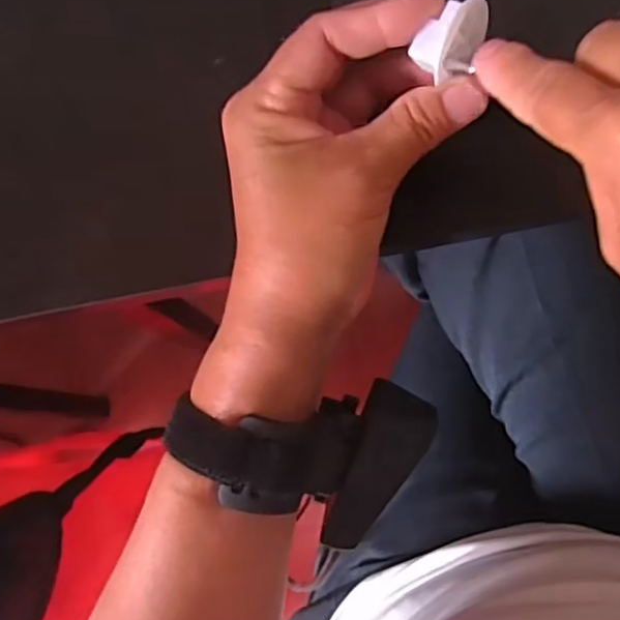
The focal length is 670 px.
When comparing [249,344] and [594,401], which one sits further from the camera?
[594,401]

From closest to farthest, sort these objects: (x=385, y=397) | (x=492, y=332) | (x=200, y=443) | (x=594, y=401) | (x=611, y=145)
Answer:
(x=611, y=145) < (x=200, y=443) < (x=385, y=397) < (x=594, y=401) < (x=492, y=332)

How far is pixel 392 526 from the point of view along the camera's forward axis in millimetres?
417

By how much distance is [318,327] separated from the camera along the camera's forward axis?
0.798 feet

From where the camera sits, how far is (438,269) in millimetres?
452

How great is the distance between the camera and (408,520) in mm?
416

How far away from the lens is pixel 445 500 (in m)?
0.413

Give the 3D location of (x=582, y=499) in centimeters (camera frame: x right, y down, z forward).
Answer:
(16.6, 11.6, 39.4)

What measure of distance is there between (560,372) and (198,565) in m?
0.241

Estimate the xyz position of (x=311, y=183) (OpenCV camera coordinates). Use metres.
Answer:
(0.001, -0.043, 0.236)

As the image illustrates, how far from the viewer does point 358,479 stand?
0.891ft

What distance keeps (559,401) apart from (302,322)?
216 millimetres

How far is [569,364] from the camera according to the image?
0.377 metres

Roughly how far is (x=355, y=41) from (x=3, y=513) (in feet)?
1.535

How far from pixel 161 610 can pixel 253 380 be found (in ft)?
0.296

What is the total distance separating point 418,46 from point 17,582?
493mm

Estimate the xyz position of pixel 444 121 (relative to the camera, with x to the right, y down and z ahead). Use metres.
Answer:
(0.049, -0.067, 0.242)

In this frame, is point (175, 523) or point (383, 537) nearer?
point (175, 523)

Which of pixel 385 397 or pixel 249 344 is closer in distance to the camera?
pixel 249 344

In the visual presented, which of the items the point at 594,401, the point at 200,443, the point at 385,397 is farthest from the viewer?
the point at 594,401

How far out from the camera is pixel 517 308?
39.3 centimetres

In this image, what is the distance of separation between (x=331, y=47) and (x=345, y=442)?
0.487 feet

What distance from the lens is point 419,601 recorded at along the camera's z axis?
0.359m
